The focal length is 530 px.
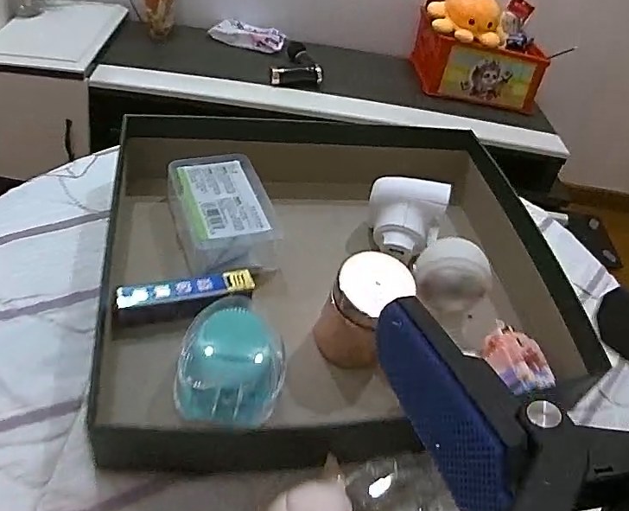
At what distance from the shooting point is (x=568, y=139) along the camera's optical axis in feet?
5.385

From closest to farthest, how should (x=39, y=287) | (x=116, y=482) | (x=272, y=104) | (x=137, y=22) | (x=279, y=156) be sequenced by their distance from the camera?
(x=116, y=482)
(x=39, y=287)
(x=279, y=156)
(x=272, y=104)
(x=137, y=22)

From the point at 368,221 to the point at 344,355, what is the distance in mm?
111

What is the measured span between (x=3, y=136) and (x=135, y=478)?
115.7 cm

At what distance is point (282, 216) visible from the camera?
15.05 inches

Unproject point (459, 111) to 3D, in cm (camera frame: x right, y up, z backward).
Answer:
(36.4, 32.3, -123.4)

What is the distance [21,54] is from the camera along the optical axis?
3.250ft

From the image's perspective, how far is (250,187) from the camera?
34.7cm

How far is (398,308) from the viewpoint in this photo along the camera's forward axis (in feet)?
0.373

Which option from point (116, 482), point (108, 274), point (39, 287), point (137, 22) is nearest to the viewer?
point (116, 482)

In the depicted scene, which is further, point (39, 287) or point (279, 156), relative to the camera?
point (279, 156)

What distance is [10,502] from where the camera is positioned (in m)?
0.200

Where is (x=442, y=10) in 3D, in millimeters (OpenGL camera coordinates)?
(344, 562, -1183)

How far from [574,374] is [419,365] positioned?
0.823 feet

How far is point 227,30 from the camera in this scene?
1264 millimetres

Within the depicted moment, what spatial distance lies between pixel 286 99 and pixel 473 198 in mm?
768

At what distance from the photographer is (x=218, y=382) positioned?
0.831ft

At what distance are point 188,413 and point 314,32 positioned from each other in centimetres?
128.5

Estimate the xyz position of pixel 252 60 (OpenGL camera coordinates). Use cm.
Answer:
(-13.7, 45.9, -120.3)

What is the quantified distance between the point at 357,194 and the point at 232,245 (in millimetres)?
140

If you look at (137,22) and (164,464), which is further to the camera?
(137,22)

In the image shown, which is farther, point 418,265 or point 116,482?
point 418,265

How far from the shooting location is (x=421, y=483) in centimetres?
25.5
